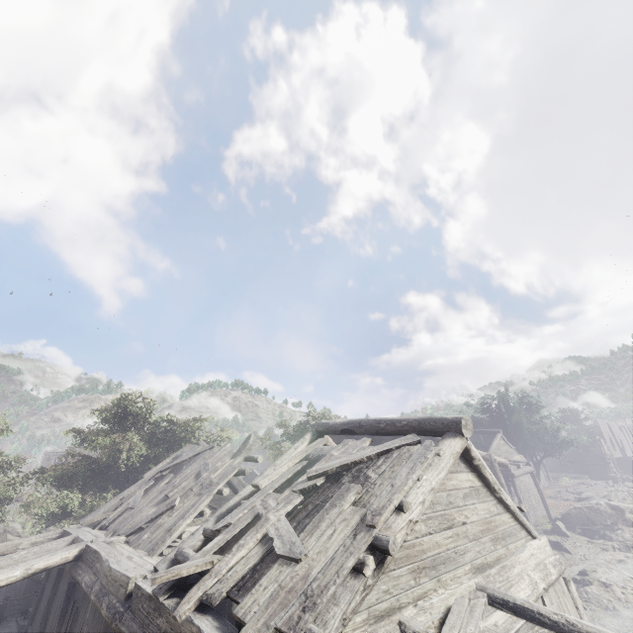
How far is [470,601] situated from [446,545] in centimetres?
81

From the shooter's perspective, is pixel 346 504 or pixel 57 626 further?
pixel 57 626

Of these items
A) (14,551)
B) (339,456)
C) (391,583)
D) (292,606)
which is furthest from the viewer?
(14,551)

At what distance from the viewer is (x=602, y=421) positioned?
60844 mm

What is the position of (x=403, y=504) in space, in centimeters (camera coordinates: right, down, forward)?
(136, 297, 499)

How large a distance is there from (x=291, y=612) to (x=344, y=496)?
1.99m

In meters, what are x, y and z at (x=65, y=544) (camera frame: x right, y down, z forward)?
(-8.27, 7.52, 10.44)

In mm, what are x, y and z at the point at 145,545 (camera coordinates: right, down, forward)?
(-4763, 6392, 8836)

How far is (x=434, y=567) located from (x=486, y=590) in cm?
119

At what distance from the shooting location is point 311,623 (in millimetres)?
3545

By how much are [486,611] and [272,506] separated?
3.79 metres

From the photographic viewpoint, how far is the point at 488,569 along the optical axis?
6297mm

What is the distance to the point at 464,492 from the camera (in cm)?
643

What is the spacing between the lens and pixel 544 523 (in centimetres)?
2723

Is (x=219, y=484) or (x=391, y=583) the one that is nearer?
(x=391, y=583)

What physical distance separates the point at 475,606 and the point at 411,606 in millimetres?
1001

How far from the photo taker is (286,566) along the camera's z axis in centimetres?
448

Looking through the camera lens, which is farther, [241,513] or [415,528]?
[241,513]

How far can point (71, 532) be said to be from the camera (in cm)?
1125

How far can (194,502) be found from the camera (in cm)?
971

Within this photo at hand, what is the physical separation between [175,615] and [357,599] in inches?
102

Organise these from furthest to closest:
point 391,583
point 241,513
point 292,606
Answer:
point 241,513
point 391,583
point 292,606

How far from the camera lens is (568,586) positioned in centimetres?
810
